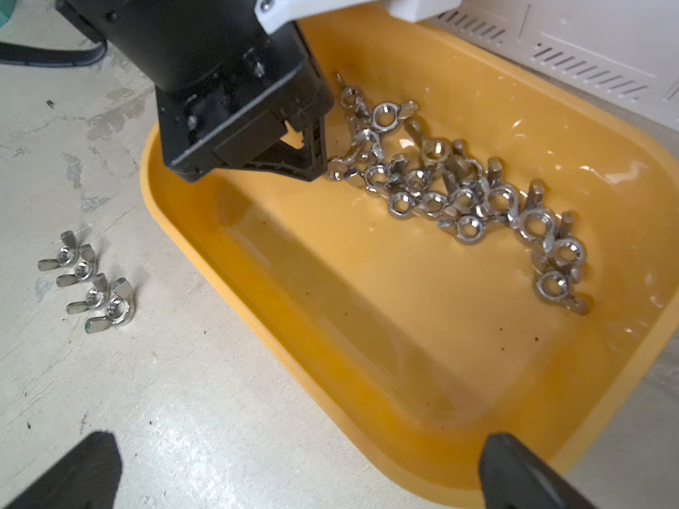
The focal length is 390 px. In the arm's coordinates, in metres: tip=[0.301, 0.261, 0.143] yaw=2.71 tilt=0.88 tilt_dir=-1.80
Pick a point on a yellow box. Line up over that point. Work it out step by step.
Yellow box: at (406, 323)
Spot straight below the gripper: (339, 441)
Offset right in the image ≈ 0.031 m
Offset up in the image ≈ 0.054 m
Image right, in the arm's axes = (cos(yaw), sin(yaw)) = (cos(2.71), sin(2.71)) = (-0.908, 0.418)
Image up, in the arm's axes = (-sin(yaw), cos(yaw)) = (-0.418, -0.908)
Move = offset right × image right + offset up × image up = 0.031 × (-0.908, 0.418) + 0.054 × (-0.418, -0.908) = (-0.051, -0.036) m
New position = tip + move = (0.301, 0.261) + (-0.051, -0.036) = (0.250, 0.225) m
Distance to move = √((-0.051)² + (-0.036)²) = 0.062 m
Already lined up (within 0.02 m)? 0.062 ≥ 0.02, so no
